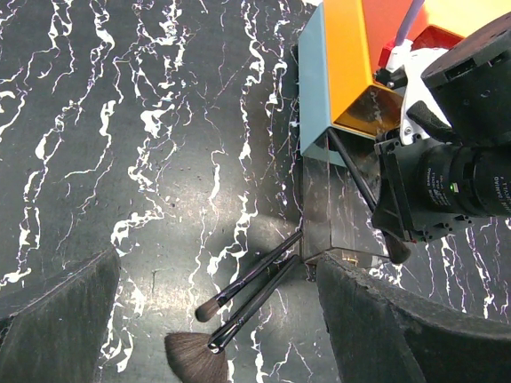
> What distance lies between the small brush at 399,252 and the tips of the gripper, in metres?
Approximately 0.294 metres.
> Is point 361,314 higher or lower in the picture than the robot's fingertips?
Lower.
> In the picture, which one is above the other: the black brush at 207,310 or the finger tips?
The finger tips.
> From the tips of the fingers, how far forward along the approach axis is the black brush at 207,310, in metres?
Approximately 0.076 metres.
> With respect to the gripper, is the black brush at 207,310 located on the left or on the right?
Left.
